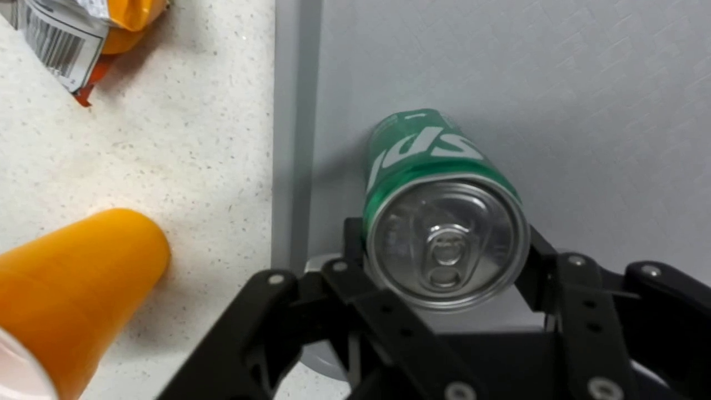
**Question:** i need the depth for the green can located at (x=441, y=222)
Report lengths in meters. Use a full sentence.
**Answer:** The green can located at (x=441, y=222) lies at roughly 0.135 meters from the camera.

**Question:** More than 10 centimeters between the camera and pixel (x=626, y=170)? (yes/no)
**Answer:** yes

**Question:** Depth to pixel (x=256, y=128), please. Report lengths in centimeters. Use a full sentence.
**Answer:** Pixel (x=256, y=128) appears at a camera distance of 23.5 centimeters.

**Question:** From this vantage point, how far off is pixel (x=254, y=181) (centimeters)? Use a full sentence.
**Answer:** Relative to the camera, pixel (x=254, y=181) sits at a depth of 24.8 centimeters.

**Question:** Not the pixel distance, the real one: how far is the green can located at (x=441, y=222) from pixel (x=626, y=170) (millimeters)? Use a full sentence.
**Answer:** The estimated distance from pixel (x=626, y=170) to the green can located at (x=441, y=222) is 151 millimeters.

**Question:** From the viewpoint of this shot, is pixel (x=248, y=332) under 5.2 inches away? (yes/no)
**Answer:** yes

